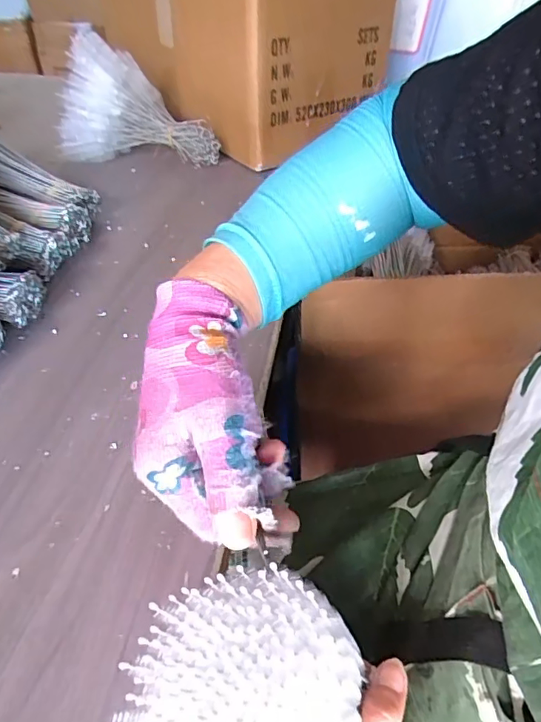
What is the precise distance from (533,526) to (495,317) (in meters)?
0.492

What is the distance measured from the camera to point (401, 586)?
35.2cm

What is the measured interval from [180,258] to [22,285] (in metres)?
0.172

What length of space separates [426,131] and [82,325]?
0.326m

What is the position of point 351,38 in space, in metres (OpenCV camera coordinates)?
(0.108, -0.429, 0.673)

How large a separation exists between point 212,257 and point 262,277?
30mm

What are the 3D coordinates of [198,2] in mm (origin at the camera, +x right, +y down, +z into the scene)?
(-110, -547, 773)

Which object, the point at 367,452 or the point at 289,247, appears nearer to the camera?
the point at 289,247

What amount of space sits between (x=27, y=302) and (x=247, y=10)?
64.7 cm

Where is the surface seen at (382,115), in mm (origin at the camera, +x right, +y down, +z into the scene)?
(67, -147, 304)

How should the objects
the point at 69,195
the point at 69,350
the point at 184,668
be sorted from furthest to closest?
the point at 69,195, the point at 69,350, the point at 184,668

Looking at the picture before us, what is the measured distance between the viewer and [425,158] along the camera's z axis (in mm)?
285

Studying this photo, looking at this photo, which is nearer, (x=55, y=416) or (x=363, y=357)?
(x=55, y=416)

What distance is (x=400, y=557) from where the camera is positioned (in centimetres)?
36.4

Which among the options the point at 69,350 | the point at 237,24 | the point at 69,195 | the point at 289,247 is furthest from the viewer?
the point at 237,24

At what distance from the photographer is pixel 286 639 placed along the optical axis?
0.207 meters

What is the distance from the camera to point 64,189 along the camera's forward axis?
1.940 feet

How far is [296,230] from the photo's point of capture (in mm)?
288

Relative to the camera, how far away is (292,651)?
20.3 centimetres

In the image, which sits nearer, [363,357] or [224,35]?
[363,357]

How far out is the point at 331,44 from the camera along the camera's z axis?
0.666m

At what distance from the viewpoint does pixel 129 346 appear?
437 mm

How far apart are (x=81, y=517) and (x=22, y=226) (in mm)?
322
